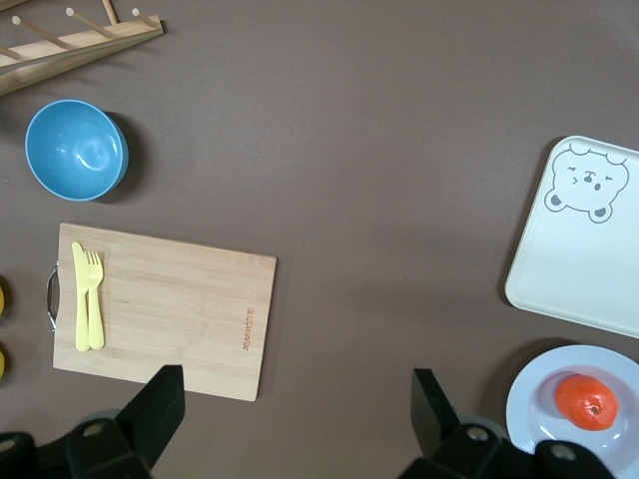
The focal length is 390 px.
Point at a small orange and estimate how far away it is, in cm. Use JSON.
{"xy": [584, 399], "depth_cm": 57.4}
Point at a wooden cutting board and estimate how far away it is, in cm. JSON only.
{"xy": [183, 303], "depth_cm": 59.5}
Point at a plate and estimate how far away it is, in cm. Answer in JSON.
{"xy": [535, 421], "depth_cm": 61.6}
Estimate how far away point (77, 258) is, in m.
0.582
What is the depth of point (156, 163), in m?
0.573
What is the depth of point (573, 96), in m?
0.549
